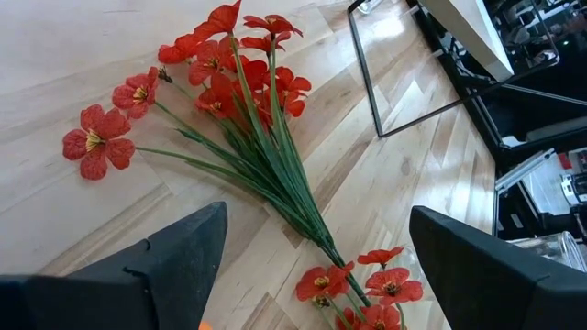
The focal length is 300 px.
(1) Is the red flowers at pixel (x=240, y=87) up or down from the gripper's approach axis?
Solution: up
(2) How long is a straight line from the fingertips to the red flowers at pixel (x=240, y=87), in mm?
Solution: about 118 mm
